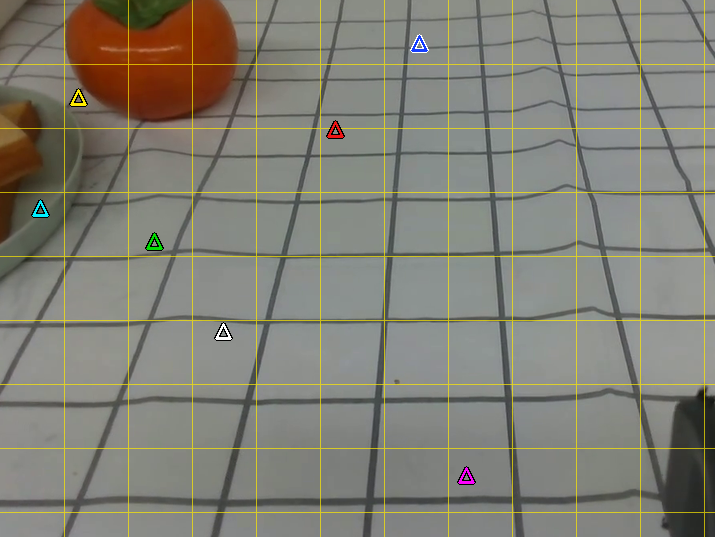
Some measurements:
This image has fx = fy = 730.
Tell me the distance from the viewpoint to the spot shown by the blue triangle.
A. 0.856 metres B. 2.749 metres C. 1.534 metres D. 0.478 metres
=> D. 0.478 metres
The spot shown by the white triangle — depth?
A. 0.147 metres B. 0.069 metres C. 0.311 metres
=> C. 0.311 metres
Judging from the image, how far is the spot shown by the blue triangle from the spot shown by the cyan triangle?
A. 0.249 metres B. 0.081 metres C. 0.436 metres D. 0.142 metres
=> A. 0.249 metres
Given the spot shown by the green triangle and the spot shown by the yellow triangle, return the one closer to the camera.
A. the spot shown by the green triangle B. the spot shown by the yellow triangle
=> A. the spot shown by the green triangle
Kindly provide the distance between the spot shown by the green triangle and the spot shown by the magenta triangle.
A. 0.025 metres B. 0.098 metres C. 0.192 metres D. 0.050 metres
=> C. 0.192 metres
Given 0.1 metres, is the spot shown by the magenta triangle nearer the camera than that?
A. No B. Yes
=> A. No
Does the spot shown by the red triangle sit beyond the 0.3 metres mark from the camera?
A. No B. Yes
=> B. Yes
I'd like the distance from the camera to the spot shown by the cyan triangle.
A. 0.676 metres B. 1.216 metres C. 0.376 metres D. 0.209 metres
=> C. 0.376 metres
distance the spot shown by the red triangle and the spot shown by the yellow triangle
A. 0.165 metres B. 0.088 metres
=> A. 0.165 metres
